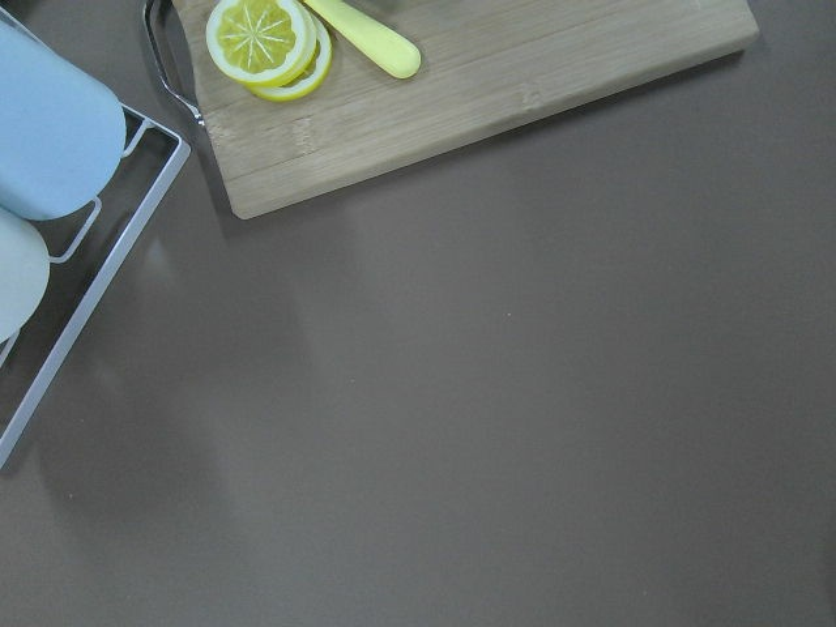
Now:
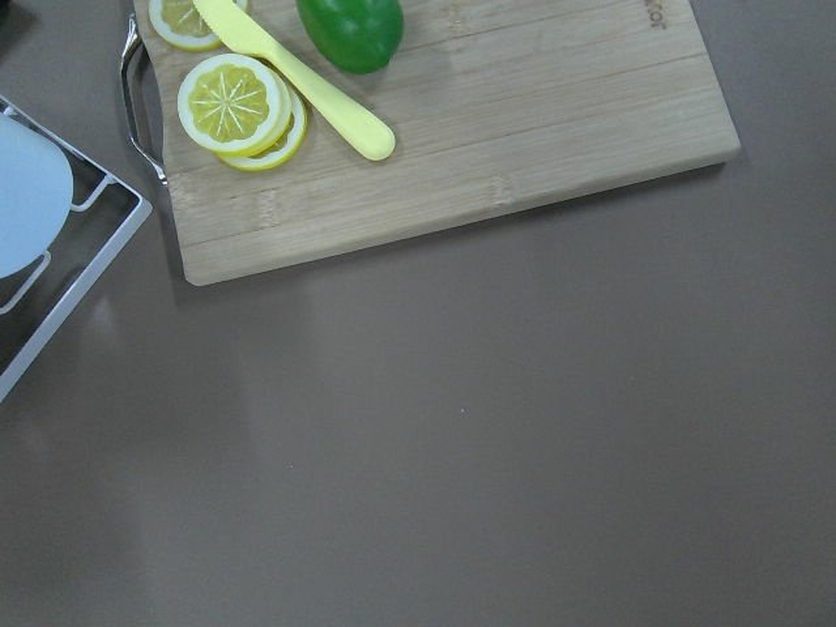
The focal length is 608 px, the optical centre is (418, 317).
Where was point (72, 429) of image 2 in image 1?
[142, 365]
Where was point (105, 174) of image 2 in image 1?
[142, 119]
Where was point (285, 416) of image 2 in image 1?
[341, 334]
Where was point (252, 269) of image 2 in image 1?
[295, 197]
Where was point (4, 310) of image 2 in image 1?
[64, 258]
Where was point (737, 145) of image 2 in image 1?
[755, 30]
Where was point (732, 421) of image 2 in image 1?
[769, 299]
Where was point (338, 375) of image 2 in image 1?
[387, 291]
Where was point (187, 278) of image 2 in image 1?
[234, 211]
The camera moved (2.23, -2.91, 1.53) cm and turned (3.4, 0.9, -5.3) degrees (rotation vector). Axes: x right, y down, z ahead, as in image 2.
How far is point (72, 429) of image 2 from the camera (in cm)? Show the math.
Match in image 1: (142, 365)
Lens distortion: small
Without the rotation = (142, 365) rotated by (-3.4, -0.9, 5.3) degrees = (124, 375)
Disparity in y = 375 − 429 = -54 px
Pixels from centre = 375 − 317 = 58 px
Depth = (focal length × move down − pixels from centre × move ahead) / disparity = (608 × (-2.91) − 58 × 1.53) / (-54) = (-1769.28 − 88.74) / (-54) = -1858.02 / (-54) = 34.4 cm
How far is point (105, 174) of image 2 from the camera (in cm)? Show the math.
Match in image 1: (142, 119)
Lens distortion: small
Without the rotation = (142, 119) rotated by (-3.4, -0.9, 5.3) degrees = (153, 132)
Disparity in x = 153 − 105 = 48 px
Pixels from centre = 153 − 418 = -265 px
Depth = (focal length × move right − pixels from centre × move ahead) / disparity = (608 × 2.23 − (-265) × 1.53) / 48 = (1355.84 − (-405.45)) / 48 = 1761.29 / 48 = 36.7 cm
